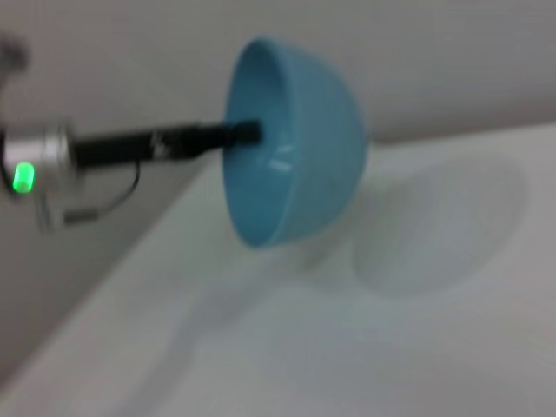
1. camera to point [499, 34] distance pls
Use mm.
roughly 427 mm
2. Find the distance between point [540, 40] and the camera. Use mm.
roughly 416 mm
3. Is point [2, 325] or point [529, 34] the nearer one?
point [529, 34]
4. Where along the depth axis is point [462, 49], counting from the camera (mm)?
roughly 449 mm
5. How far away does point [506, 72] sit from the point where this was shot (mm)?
roughly 444 mm
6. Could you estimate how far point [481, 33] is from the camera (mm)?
roughly 433 mm
